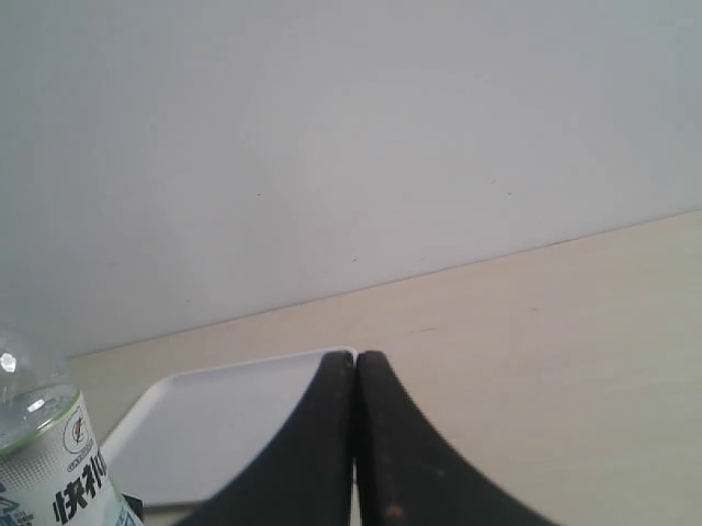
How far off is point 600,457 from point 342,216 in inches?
15.37

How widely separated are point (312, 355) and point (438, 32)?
1.209ft

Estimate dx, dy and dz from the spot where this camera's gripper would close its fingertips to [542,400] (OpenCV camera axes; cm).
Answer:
(15.0, 9.1, 30.9)

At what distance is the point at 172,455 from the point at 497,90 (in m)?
0.50

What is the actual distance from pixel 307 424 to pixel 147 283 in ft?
2.27

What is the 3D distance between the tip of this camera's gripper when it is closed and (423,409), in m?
0.36

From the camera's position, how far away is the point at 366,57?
22.92 inches

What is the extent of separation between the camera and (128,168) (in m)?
0.66

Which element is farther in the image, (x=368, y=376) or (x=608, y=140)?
(x=608, y=140)

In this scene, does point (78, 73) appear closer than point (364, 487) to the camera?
No

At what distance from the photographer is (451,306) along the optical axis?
1.965 ft

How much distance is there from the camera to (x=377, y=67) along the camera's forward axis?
1.923ft

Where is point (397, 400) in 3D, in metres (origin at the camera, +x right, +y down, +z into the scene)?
(0.008, 0.027, 0.094)

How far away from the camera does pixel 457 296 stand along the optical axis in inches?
24.19

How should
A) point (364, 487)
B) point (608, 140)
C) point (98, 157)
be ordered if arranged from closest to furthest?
point (364, 487), point (608, 140), point (98, 157)

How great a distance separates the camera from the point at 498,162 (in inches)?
24.60

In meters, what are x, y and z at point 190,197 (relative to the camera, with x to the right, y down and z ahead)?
(-0.196, -0.055, 0.668)

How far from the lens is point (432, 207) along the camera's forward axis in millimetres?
653

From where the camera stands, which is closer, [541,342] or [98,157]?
[541,342]

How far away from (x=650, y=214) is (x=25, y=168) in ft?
2.46

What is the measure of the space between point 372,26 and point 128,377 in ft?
1.67

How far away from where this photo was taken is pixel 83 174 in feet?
2.18

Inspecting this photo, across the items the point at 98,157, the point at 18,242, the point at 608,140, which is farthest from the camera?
the point at 18,242

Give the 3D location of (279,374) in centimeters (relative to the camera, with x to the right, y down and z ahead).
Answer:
(-7.5, 14.1, 57.8)

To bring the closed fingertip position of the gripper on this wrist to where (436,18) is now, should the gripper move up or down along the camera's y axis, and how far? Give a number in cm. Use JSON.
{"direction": "up", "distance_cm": 26.5}

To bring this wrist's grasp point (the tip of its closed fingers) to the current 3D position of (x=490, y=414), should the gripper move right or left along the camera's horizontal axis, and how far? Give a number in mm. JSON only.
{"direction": "right", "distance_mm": 111}

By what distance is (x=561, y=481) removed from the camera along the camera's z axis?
1.176ft
